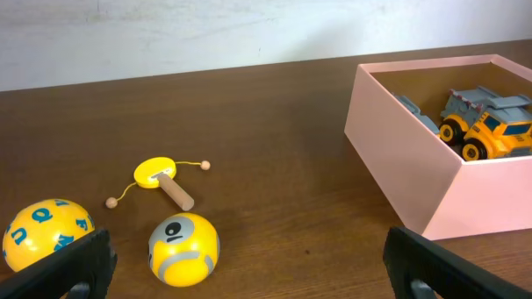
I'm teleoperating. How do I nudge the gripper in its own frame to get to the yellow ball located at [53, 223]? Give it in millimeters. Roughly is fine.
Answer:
157 left; 84 down; 101 forward
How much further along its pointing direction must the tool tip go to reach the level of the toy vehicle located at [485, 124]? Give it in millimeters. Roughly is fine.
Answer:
231
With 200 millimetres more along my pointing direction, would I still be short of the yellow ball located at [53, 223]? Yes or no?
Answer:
No
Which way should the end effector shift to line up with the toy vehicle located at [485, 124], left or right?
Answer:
right
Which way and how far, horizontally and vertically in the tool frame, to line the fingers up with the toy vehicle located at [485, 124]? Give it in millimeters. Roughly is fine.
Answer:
269 right; 52 down
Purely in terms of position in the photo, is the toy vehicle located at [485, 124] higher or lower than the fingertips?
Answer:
Higher
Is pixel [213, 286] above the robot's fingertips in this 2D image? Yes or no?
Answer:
No
